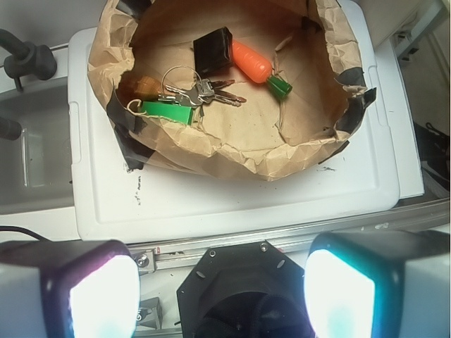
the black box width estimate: 49 mm
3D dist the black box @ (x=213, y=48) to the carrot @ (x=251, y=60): 48 mm
